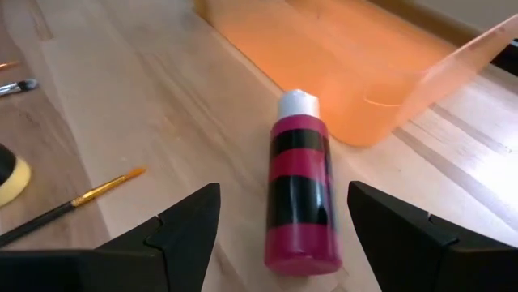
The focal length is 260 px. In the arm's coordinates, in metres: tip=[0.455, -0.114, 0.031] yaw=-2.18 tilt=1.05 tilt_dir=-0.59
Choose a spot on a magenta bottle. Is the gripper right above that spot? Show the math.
Magenta bottle: at (301, 252)
Spot straight below the gripper: (289, 194)
Offset right in the image: about 0.003 m
Offset up in the image: about -0.024 m
Image right, in the arm's axes = (cos(yaw), sin(yaw)) = (cos(-2.18), sin(-2.18)) = (-0.572, -0.820)
Image up, in the arm's axes = (-sin(yaw), cos(yaw)) = (0.820, -0.572)
Move = offset right * image right + offset up * image up = 0.003 * (-0.572, -0.820) + (-0.024) * (0.820, -0.572) = (-0.021, 0.011) m
New position = tip + move = (0.455, -0.114) + (-0.021, 0.011) = (0.434, -0.103) m
Length of the move = sqrt((-0.021)^2 + 0.011^2) = 0.024 m
Lined up (within 0.02 m)? 0.024 >= 0.02, so no
